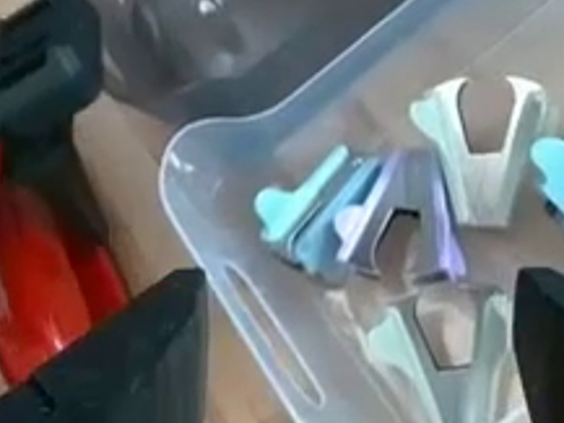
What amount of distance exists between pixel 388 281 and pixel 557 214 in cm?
6.7

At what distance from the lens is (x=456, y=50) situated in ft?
1.13

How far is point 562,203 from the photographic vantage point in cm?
27.8

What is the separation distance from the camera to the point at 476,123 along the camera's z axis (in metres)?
0.32

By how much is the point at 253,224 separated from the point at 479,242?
0.09 meters

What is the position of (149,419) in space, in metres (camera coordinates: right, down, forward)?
(-0.012, 0.019, 0.077)

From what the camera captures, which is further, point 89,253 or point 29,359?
point 89,253

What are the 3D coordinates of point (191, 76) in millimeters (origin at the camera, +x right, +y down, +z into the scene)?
(-43, -64, 394)

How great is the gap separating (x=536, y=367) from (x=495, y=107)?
0.24m

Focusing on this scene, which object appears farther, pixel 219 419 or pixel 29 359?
pixel 219 419

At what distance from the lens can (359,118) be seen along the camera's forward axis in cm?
35.1

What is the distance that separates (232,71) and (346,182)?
0.09 metres

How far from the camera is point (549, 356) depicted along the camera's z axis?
9.4 centimetres

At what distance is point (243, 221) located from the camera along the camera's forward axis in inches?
12.81

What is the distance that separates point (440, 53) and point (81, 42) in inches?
5.94

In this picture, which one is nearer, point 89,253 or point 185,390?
point 185,390

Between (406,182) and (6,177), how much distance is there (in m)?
0.15

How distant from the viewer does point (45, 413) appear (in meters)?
0.07

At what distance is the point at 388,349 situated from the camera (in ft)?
0.95

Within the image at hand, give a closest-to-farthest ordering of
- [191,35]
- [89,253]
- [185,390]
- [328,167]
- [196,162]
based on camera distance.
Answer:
[185,390]
[196,162]
[328,167]
[89,253]
[191,35]

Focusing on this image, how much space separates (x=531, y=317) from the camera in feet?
0.33

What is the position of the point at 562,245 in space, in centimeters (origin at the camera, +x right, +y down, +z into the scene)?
(10.2, 1.2, 30.5)

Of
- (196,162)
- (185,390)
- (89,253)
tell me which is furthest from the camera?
(89,253)
